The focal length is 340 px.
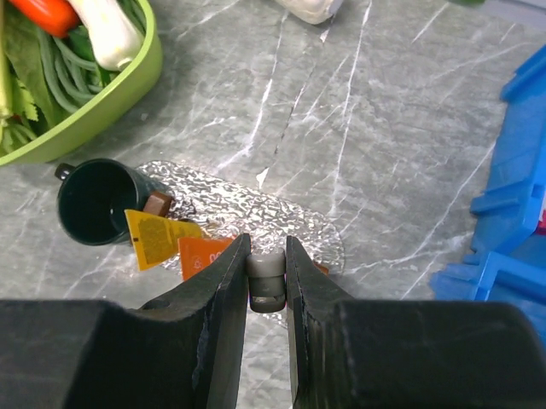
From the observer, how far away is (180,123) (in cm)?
42.8

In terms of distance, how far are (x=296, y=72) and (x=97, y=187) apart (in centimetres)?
27.3

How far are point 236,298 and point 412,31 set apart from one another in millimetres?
432

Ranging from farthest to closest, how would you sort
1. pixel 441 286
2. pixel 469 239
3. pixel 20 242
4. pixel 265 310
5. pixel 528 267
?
pixel 20 242 > pixel 469 239 > pixel 441 286 > pixel 528 267 > pixel 265 310

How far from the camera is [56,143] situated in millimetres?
379

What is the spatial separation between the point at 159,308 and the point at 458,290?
0.946 feet

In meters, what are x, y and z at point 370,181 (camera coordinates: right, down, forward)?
(0.107, -0.024, 0.392)

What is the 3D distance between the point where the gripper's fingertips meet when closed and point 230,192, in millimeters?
267

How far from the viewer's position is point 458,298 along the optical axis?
284mm

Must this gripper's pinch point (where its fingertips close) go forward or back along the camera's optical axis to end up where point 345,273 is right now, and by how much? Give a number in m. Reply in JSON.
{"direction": "forward", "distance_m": 0.233}

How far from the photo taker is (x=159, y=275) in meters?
0.407

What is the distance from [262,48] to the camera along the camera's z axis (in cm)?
42.8

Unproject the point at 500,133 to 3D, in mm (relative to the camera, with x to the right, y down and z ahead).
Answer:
(252, -79, 378)

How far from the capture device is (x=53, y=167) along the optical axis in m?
0.442

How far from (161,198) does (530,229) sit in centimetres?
32.3

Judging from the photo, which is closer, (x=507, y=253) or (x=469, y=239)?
(x=507, y=253)

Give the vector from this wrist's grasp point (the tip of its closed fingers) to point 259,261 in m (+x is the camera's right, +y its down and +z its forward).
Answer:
(-0.002, 0.003, -0.024)

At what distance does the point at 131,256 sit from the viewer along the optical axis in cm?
41.5

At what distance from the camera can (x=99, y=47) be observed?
0.371m

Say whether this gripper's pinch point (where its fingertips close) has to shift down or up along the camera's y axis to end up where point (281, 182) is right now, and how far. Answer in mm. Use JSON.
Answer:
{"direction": "up", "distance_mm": 42}

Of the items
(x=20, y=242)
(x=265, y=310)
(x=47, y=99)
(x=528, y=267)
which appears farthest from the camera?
(x=20, y=242)

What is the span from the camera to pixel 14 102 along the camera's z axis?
399mm

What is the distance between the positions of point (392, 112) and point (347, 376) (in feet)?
1.344

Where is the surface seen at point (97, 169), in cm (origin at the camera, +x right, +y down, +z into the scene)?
(-19.2, -3.5, 35.2)

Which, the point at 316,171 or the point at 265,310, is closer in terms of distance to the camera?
the point at 265,310
